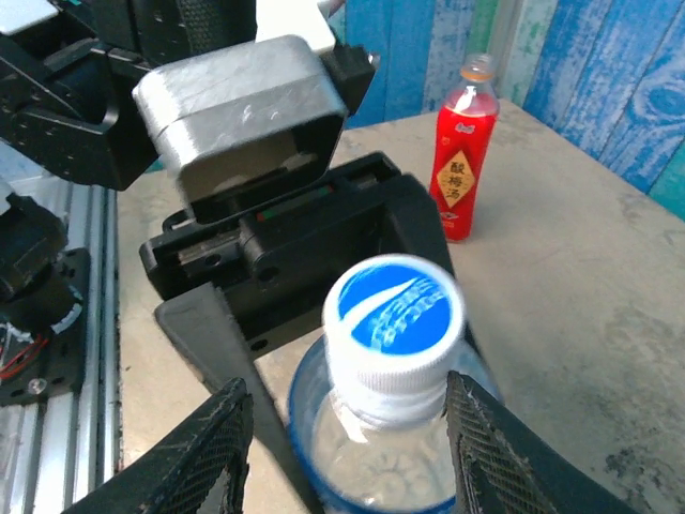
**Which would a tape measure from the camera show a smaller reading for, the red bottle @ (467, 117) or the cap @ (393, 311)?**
the cap

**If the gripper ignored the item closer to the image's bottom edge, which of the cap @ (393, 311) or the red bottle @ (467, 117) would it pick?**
the red bottle

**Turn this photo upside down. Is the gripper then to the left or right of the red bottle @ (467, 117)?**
right

